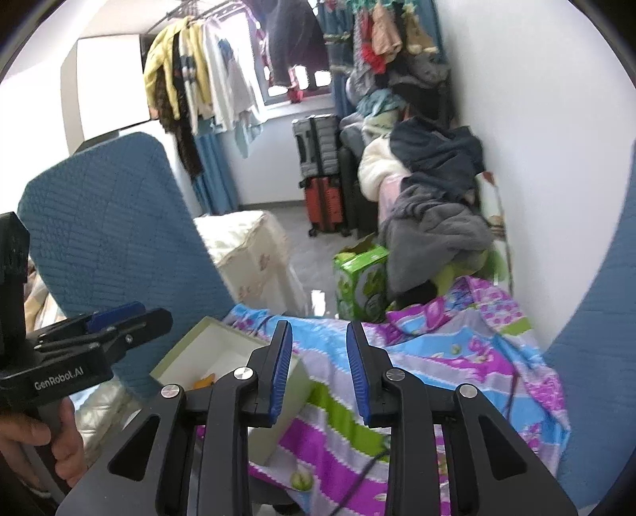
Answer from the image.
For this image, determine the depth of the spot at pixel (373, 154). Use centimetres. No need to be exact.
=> Around 112 centimetres.
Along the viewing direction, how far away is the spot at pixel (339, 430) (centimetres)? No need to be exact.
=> Around 31 centimetres.
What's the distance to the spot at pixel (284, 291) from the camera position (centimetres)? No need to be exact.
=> Around 94 centimetres.
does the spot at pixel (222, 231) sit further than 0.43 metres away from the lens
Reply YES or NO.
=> YES.
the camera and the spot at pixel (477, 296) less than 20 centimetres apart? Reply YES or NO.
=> NO.
